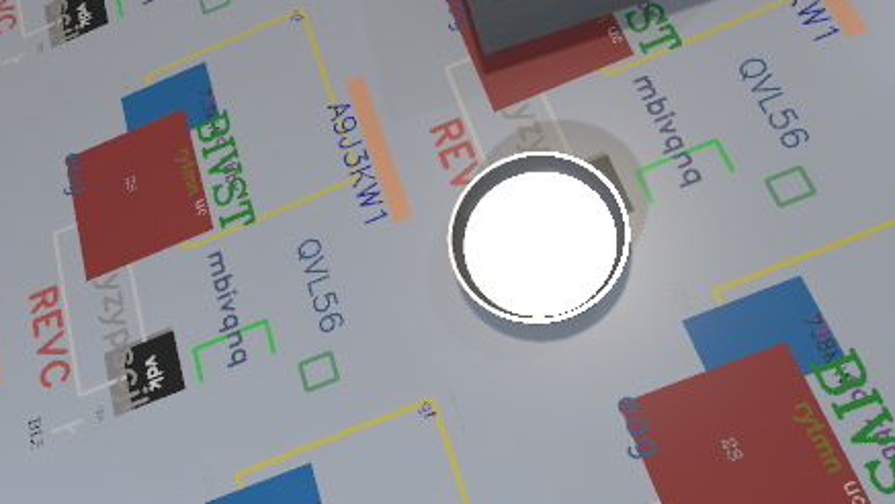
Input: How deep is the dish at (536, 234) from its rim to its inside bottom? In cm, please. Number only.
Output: 1
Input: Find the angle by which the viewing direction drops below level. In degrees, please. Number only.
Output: 69
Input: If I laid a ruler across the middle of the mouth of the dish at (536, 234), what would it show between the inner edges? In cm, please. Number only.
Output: 7
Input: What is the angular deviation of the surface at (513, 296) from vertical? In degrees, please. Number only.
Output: 90
